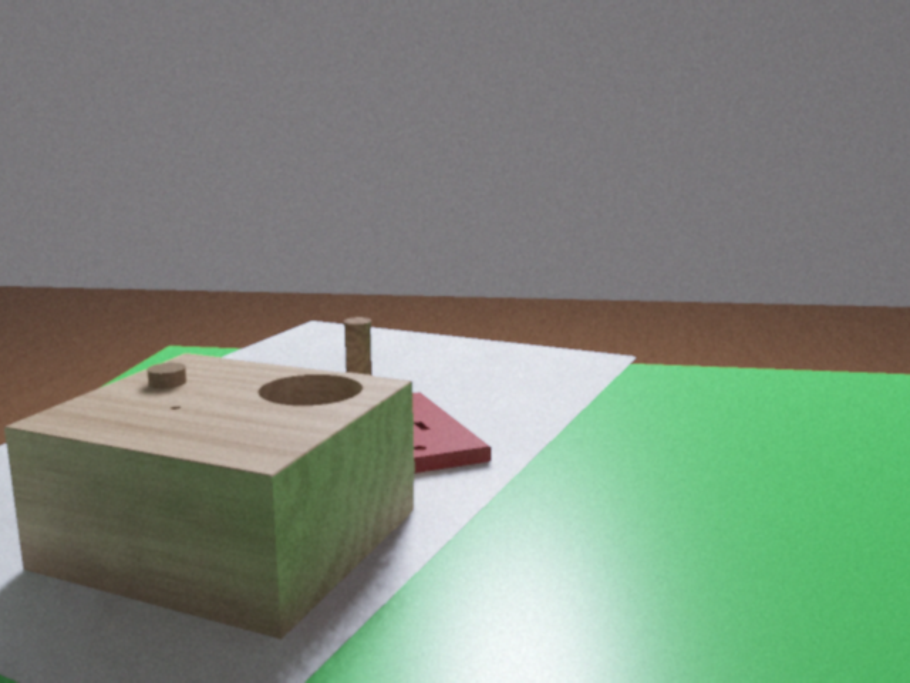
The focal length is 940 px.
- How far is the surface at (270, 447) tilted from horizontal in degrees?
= 0
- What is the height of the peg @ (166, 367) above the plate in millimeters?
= 7
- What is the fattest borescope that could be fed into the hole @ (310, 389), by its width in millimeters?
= 45
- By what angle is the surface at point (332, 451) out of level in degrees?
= 90
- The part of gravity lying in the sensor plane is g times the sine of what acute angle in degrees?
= 75
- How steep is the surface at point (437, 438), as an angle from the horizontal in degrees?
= 0
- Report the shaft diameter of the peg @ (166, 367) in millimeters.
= 17
